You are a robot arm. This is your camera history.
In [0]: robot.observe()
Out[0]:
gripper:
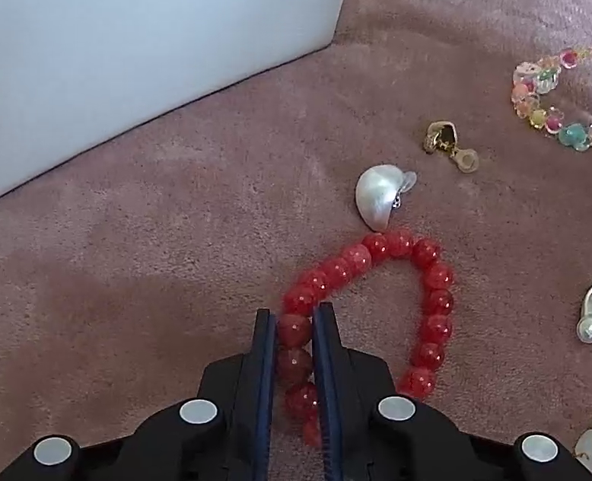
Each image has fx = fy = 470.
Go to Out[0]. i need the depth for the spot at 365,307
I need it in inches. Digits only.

5.6

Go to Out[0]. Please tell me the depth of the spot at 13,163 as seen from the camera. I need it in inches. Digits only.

5.8

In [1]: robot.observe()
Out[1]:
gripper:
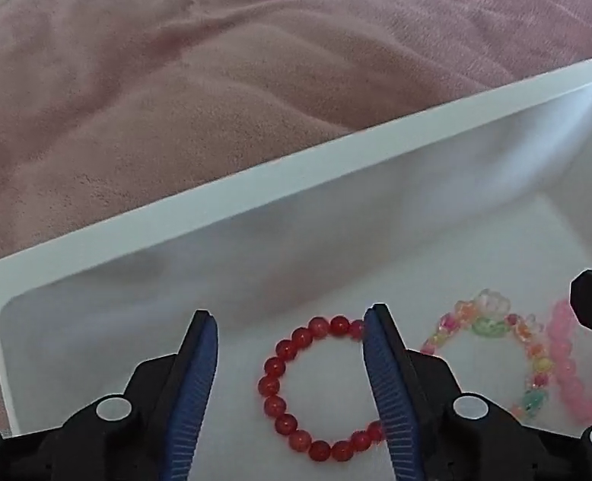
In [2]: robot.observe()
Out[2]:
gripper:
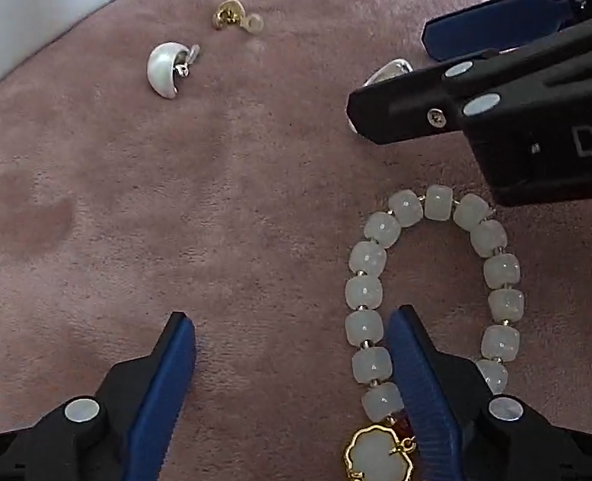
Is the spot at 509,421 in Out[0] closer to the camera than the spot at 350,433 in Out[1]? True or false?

true

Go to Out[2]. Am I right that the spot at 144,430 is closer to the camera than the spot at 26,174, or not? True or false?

true

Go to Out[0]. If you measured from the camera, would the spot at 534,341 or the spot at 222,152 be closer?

spot at 534,341

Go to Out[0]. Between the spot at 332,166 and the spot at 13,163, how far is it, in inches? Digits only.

4.8

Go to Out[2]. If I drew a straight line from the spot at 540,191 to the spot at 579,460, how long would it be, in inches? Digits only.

1.9

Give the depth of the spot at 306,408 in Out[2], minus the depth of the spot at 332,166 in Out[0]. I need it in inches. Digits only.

-2.3

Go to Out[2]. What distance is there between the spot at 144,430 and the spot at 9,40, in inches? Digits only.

8.2

